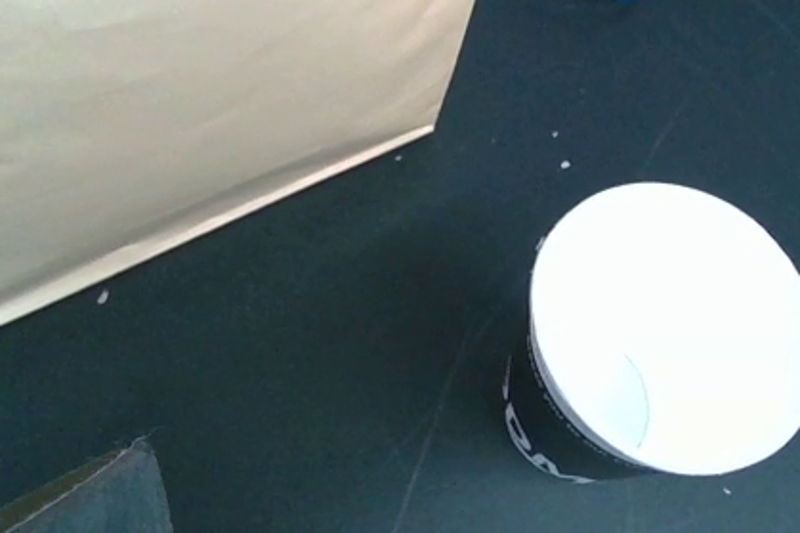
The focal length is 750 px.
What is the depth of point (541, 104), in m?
0.376
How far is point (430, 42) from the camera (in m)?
0.265
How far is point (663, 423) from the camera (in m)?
0.299
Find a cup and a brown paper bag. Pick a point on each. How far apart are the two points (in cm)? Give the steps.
Cup: at (676, 327), depth ~ 28.6 cm
Brown paper bag: at (178, 23), depth ~ 16.2 cm
Offset in the image plane ~ 15.8 cm
Depth offset = 28.6 - 16.2 = 12.4 cm
Distance = sqrt(offset in the image plane**2 + depth offset**2) = sqrt(15.8**2 + 12.4**2) = 20.1 cm
